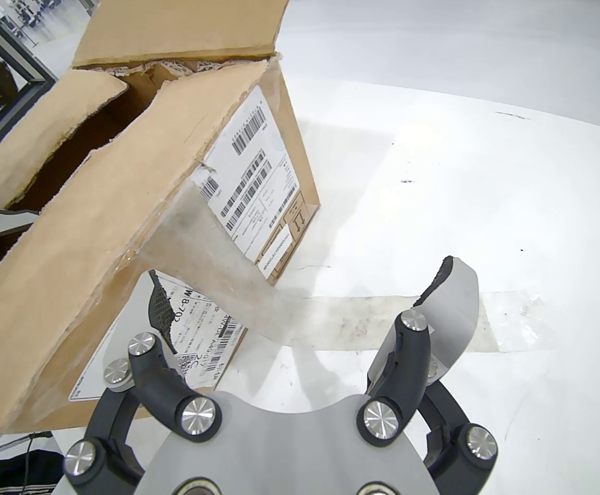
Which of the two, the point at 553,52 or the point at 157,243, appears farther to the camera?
the point at 553,52

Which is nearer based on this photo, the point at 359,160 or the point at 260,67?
the point at 260,67

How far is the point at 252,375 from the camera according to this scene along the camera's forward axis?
8.96 inches

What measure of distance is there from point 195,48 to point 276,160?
10.1 centimetres

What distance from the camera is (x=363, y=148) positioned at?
30.7cm

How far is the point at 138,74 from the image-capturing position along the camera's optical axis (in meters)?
0.223

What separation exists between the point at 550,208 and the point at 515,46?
1800 millimetres

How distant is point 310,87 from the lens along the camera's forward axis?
389 millimetres

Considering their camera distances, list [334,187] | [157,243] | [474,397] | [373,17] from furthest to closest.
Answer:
[373,17]
[334,187]
[474,397]
[157,243]

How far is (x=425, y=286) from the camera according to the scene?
221mm

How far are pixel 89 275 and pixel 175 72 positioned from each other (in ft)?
0.584

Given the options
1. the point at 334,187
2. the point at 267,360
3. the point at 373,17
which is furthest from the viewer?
the point at 373,17

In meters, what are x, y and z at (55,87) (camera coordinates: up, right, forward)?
(0.183, -0.280, 0.259)

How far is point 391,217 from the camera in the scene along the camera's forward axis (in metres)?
0.258

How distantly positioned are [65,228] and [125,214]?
53 millimetres

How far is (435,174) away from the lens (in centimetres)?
26.6

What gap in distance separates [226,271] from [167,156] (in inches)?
2.96

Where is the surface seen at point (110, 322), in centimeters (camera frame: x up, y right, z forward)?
(-3.8, -9.5, 12.2)

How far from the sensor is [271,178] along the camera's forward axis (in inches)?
7.42

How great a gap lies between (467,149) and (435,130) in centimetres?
4.5

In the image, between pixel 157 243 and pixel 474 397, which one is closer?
pixel 157 243

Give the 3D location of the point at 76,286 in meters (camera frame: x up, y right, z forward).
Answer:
(-0.019, -0.110, 0.118)

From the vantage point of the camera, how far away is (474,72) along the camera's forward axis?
1256 millimetres
